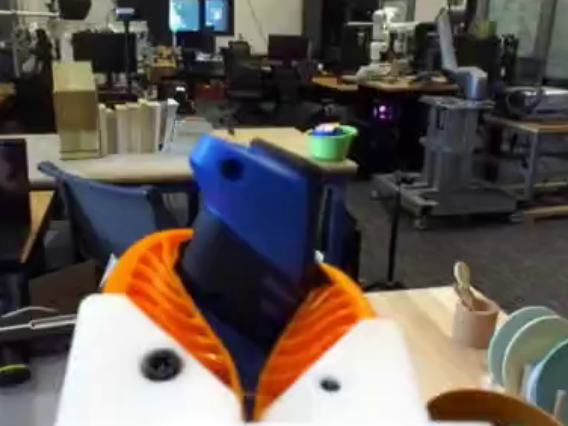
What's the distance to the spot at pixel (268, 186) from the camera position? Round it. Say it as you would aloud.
seventeen centimetres
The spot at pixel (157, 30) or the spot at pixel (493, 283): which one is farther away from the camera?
the spot at pixel (157, 30)
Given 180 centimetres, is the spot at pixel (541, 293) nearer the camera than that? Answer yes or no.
no
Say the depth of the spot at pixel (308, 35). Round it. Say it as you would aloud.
six hundred fifty-eight centimetres
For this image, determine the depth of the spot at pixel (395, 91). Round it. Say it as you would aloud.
four hundred ten centimetres
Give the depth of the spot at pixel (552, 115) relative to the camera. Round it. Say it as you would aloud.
four hundred nine centimetres
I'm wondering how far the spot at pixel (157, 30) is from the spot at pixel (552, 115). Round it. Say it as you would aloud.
four hundred three centimetres
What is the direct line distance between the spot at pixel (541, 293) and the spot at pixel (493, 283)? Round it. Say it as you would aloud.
twenty-four centimetres
